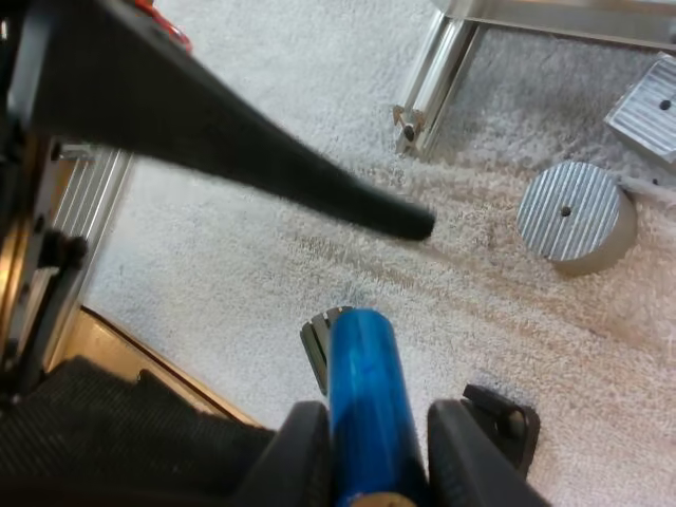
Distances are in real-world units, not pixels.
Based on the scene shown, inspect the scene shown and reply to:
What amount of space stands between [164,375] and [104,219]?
184mm

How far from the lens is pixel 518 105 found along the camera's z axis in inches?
14.58

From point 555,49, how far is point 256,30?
272 millimetres

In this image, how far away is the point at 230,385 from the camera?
0.468 meters

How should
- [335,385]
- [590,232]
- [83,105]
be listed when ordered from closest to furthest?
1. [83,105]
2. [335,385]
3. [590,232]

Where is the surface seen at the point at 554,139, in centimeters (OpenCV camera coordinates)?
(11.3, -6.7, 35.2)

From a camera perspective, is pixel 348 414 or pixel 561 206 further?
pixel 561 206

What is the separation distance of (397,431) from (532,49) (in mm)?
321

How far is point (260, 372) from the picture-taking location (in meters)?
0.452

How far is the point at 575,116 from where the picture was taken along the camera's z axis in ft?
1.139

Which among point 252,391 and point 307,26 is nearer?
point 252,391

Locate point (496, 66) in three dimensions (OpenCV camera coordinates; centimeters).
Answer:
(8.9, -11.8, 38.5)

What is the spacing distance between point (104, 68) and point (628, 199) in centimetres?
28.0

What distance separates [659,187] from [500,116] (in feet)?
0.332

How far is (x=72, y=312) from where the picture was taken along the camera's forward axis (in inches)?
24.24

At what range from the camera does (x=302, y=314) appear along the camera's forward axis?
0.439 metres

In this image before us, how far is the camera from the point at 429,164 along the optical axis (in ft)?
1.313

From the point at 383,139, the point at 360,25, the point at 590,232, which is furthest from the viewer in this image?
the point at 360,25

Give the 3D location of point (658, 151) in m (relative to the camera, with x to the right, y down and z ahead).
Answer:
(0.138, -0.050, 0.288)

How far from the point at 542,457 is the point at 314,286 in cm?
18.6

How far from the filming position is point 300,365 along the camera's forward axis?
43.0cm

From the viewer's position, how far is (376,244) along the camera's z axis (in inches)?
16.26

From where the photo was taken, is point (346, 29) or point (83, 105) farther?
point (346, 29)
